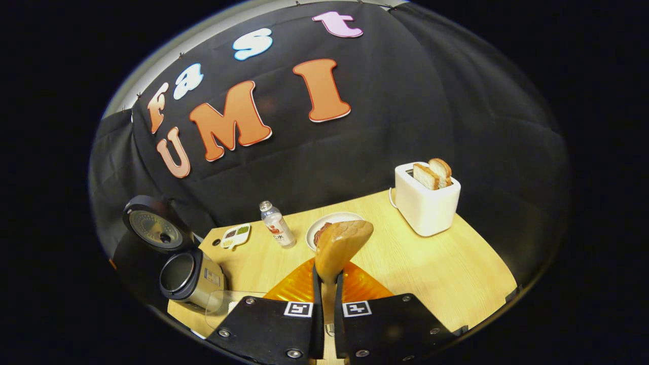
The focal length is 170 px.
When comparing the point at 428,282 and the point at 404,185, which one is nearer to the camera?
the point at 428,282

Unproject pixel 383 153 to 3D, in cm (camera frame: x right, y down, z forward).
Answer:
(23.7, -15.1, 62.7)

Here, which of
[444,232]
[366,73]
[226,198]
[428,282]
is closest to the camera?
[428,282]

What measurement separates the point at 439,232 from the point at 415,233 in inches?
2.93

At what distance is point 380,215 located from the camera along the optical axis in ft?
1.72

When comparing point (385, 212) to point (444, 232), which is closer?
point (444, 232)

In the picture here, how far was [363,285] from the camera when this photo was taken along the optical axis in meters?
0.09

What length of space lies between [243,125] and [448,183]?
715 millimetres

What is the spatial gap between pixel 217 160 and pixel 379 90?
0.76 meters

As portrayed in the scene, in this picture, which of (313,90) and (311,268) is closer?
(311,268)

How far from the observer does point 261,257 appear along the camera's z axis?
0.48m

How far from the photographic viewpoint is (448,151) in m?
0.61

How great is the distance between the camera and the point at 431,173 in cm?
32.3

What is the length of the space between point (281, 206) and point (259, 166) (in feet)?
0.77

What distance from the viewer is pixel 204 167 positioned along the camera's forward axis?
612 millimetres

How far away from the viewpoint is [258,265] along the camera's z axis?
1.461ft

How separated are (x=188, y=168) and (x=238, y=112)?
1.412ft

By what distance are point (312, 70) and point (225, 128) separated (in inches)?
17.15

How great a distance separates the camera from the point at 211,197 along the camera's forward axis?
68.6 centimetres

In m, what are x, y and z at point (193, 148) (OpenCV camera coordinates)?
(-0.623, -0.200, 0.561)

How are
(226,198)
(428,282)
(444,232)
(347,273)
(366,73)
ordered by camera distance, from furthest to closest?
(226,198) → (366,73) → (444,232) → (428,282) → (347,273)

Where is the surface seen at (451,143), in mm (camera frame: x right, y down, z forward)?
(605, -235, 585)

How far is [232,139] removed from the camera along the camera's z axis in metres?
0.57
